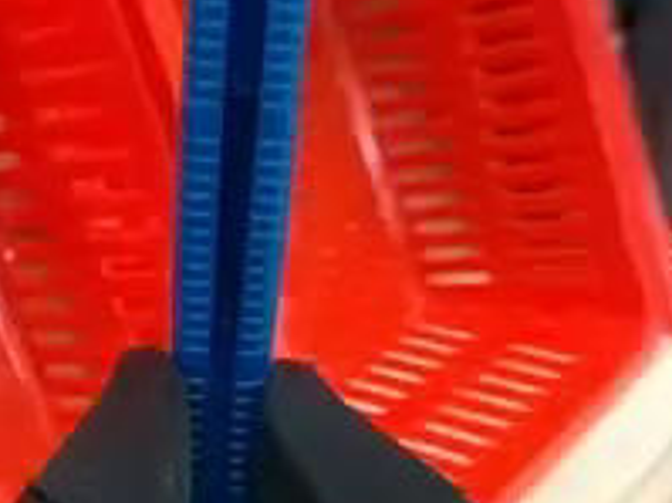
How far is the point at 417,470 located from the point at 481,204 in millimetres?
184

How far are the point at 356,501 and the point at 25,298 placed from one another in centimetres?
12.6

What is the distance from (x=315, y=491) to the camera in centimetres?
7.8

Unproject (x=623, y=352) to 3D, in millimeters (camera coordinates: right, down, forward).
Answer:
(60, 22, 255)

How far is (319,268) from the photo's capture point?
0.839ft

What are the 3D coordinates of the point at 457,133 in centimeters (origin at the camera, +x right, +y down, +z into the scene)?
(2.6, -2.7, 25.9)

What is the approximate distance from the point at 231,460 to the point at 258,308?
0.046ft

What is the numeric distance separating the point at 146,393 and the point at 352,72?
177mm

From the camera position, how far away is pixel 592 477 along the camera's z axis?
342 mm

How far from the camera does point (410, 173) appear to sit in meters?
0.268

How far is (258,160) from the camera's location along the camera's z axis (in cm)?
9.1

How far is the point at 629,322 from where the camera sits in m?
0.259

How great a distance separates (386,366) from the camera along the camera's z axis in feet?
0.869

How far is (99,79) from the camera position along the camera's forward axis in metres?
0.160

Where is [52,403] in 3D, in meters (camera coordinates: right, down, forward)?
(-0.053, 0.028, 0.198)

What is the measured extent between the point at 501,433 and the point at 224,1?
0.167 m

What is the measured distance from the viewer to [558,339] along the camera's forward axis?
26.3 cm
